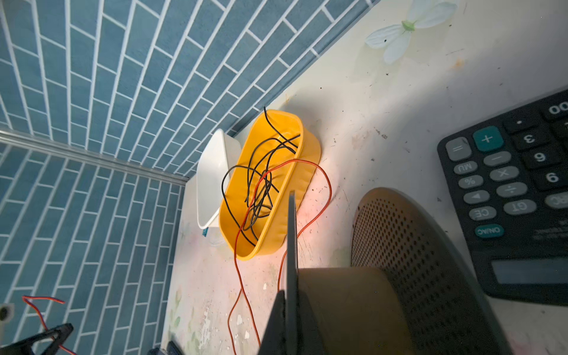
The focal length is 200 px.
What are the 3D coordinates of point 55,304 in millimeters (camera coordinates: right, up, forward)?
(-682, -322, 582)

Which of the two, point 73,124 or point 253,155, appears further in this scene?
point 73,124

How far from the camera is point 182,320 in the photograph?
59.8 centimetres

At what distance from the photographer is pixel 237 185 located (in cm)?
43.0

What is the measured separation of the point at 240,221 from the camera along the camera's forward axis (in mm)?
433

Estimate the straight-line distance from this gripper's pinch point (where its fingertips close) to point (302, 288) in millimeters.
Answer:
19

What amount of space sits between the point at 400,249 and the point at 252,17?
445mm

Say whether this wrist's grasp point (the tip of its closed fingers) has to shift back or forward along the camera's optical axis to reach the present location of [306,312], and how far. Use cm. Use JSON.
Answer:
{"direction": "back", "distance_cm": 1.7}

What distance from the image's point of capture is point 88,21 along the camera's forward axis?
0.37m

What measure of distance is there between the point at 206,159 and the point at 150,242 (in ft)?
1.45

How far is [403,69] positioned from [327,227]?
234 millimetres

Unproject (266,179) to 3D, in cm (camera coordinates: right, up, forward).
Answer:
(-4.2, 1.0, 38.2)

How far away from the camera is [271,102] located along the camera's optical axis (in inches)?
21.62

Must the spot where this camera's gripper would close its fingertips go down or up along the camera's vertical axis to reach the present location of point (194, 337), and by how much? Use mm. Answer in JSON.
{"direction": "down", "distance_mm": 320}

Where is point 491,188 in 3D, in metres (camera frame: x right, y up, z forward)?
(0.172, -0.002, 0.170)

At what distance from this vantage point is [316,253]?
12.14 inches

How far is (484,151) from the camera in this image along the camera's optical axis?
182 millimetres

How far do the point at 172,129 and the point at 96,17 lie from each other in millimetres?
302

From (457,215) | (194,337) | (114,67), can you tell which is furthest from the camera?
(194,337)

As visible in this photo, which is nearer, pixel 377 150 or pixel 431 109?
pixel 431 109

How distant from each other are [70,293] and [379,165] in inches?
36.21

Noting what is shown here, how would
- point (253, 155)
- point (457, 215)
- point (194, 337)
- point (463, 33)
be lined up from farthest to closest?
point (194, 337) > point (253, 155) > point (463, 33) > point (457, 215)

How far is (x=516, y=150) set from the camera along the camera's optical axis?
167mm

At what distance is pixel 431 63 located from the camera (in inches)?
9.88

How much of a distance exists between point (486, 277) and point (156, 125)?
777 millimetres

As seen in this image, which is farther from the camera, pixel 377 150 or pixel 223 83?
pixel 223 83

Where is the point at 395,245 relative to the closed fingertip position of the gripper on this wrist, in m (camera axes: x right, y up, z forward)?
(0.063, 0.018, 0.023)
